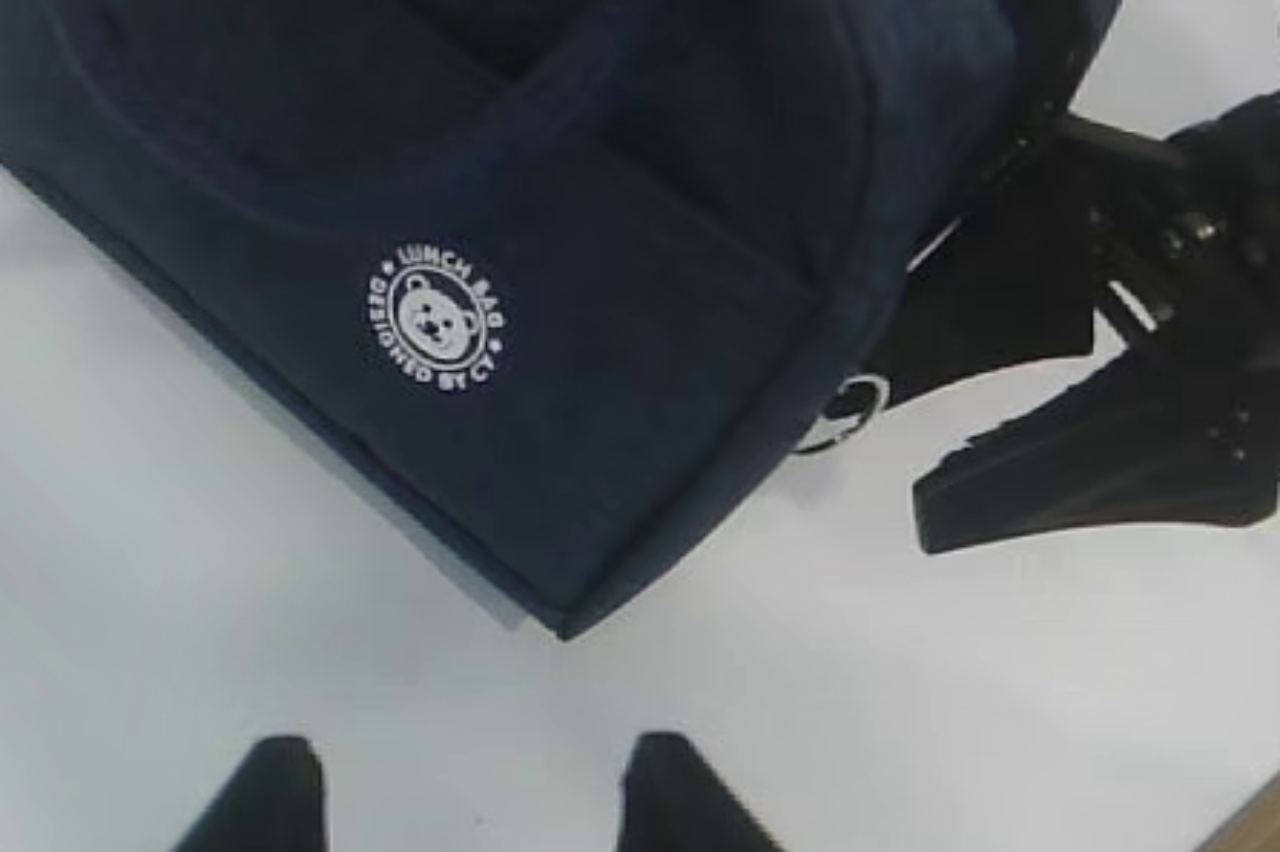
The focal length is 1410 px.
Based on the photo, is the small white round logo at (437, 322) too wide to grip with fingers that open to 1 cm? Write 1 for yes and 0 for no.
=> 1
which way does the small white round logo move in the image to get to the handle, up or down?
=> up
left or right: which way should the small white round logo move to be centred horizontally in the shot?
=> right
